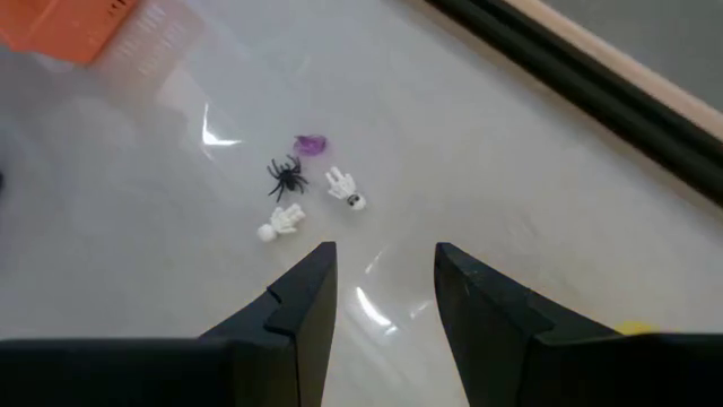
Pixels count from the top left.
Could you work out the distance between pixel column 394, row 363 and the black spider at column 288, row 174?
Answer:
approximately 6 inches
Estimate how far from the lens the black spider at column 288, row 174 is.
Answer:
approximately 10 inches
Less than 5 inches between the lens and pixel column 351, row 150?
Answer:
no
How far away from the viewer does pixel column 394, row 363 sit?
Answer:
approximately 9 inches
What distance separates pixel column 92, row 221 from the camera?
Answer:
approximately 12 inches
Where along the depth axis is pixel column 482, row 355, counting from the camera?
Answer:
approximately 3 inches
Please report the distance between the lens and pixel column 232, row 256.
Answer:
approximately 11 inches
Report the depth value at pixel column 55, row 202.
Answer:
approximately 13 inches
